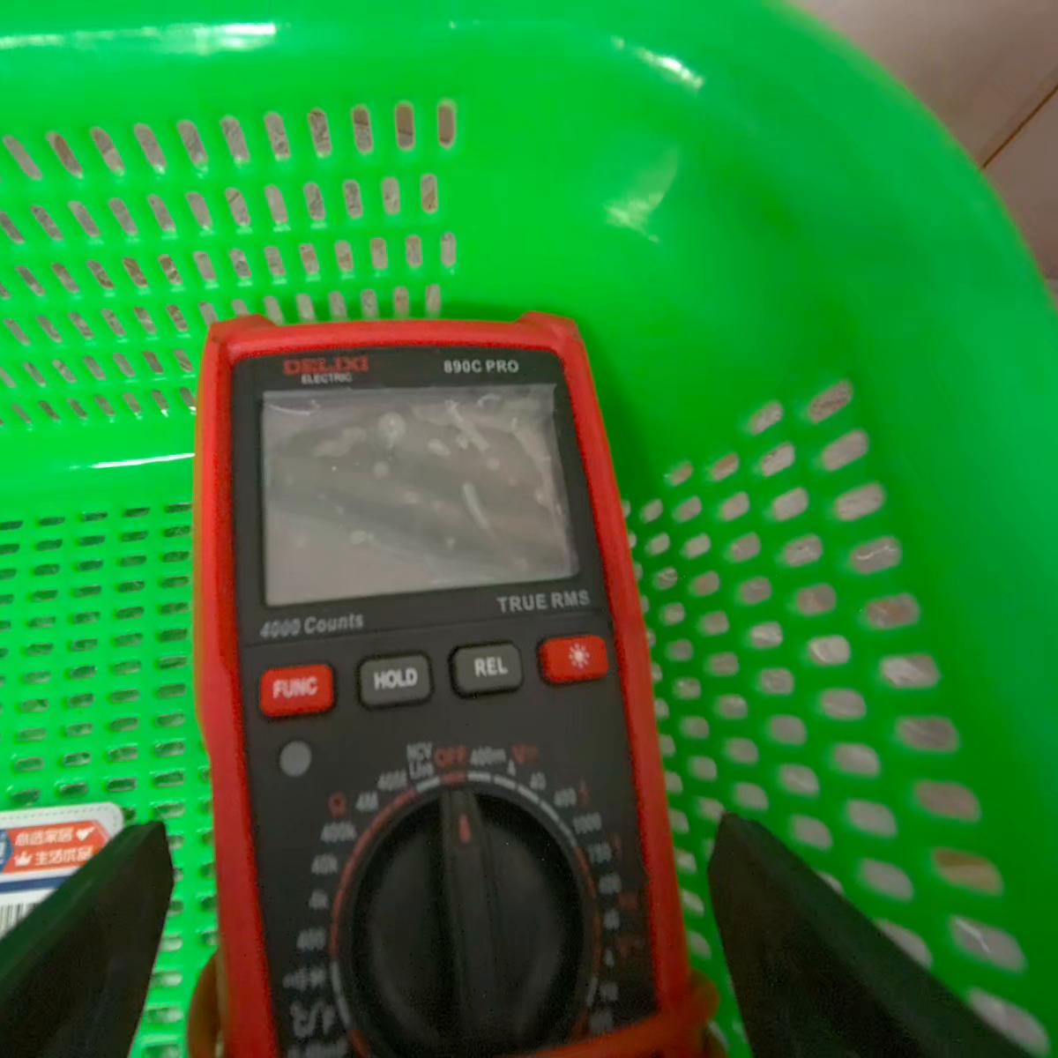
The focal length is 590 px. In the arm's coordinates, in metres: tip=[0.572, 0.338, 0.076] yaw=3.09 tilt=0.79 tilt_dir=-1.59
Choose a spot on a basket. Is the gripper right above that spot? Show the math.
Basket: pixel (823, 184)
Going straight down, the gripper lands at: (452, 860)
Offset right in the picture ≈ 0.052 m
Offset up in the picture ≈ 0.085 m
Picture right, in the arm's axes = (cos(yaw), sin(yaw)) = (cos(3.09), sin(3.09)) = (-0.999, 0.052)
Picture up, in the arm's axes = (-sin(yaw), cos(yaw)) = (-0.052, -0.999)
Move = offset right × picture right + offset up × picture up = 0.052 × (-0.999, 0.052) + 0.085 × (-0.052, -0.999) = (-0.056, -0.082) m
New position = tip + move = (0.572, 0.338) + (-0.056, -0.082) = (0.516, 0.256) m
Length of the move = √((-0.056)² + (-0.082)²) = 0.099 m
Lined up (within 0.02 m)? 0.099 ≥ 0.02, so no
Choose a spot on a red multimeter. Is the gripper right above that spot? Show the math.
Red multimeter: pixel (422, 568)
Going straight down, the gripper lands at: (452, 860)
Offset right in the picture ≈ -0.005 m
Offset up in the picture ≈ 0.043 m
Picture right, in the arm's axes = (cos(yaw), sin(yaw)) = (cos(3.09), sin(3.09)) = (-0.999, 0.052)
Picture up, in the arm's axes = (-sin(yaw), cos(yaw)) = (-0.052, -0.999)
Move = offset right × picture right + offset up × picture up = -0.005 × (-0.999, 0.052) + 0.043 × (-0.052, -0.999) = (0.003, -0.043) m
New position = tip + move = (0.572, 0.338) + (0.003, -0.043) = (0.575, 0.295) m
Length of the move = √(0.003² + (-0.043)²) = 0.043 m
Lined up (within 0.02 m)? 0.043 ≥ 0.02, so no
